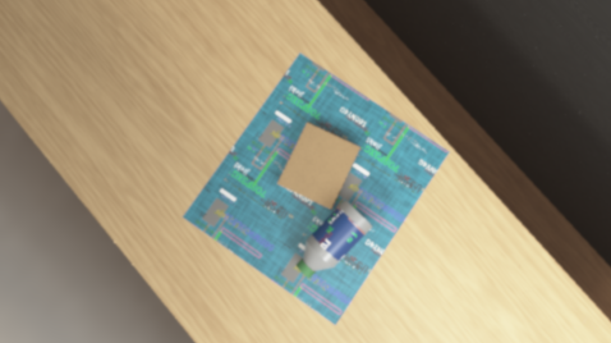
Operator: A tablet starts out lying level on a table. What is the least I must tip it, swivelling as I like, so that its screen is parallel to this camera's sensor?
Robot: Approx. 7 degrees.
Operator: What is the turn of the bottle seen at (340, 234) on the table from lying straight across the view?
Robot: Approx. 45 degrees.
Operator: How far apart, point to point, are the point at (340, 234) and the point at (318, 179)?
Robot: Approx. 10 cm.
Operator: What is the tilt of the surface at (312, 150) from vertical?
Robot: Approx. 90 degrees.
